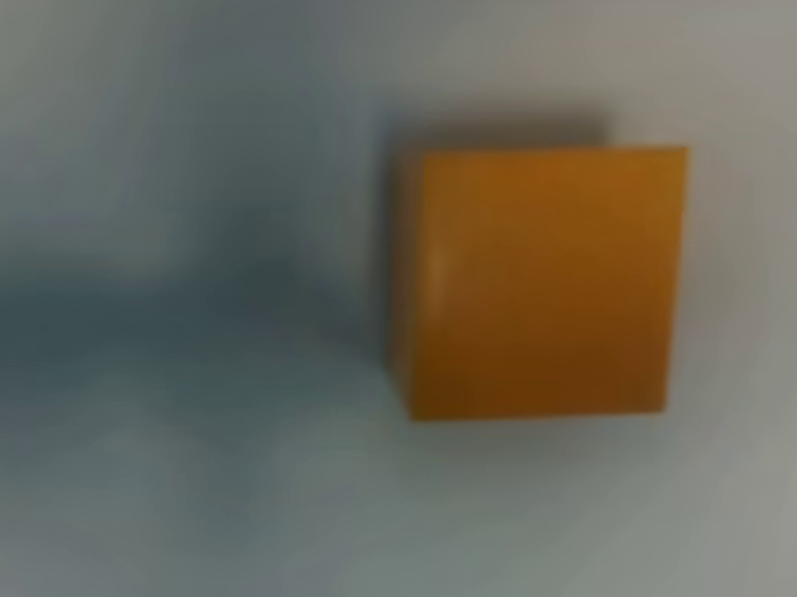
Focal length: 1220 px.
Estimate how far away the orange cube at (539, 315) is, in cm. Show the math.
Actual size ≈ 4.5 cm
Edges: (539, 150), (539, 416)
Size in pixels = 416 − 150 = 266 px
Depth = focal length × actual size / size in pixels = 1220 × 4.5 / 266 = 20.6 cm
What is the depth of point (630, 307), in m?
0.208
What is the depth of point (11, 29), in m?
0.228
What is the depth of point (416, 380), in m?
0.212
